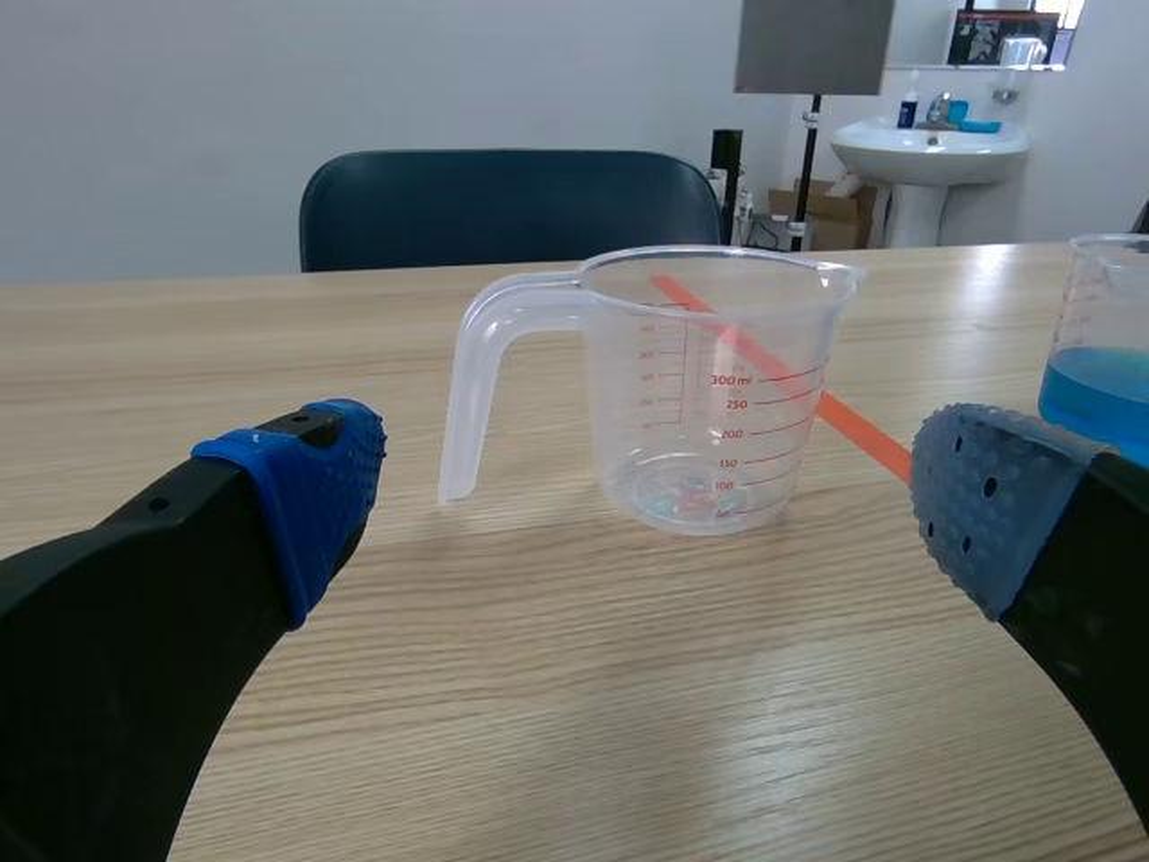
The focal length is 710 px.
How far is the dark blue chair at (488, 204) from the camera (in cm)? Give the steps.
Physical size ≈ 42.7 cm
Endpoints: (301, 213), (715, 195)
Apparent size = √((715 - 301)² + (213 - 195)²) = 414 px
Distance from the camera = focal length × physical size / apparent size = 710 × 42.7 / 414 = 73.2 cm
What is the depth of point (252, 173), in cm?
144.9
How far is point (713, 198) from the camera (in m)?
0.768
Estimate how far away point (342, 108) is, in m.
1.486
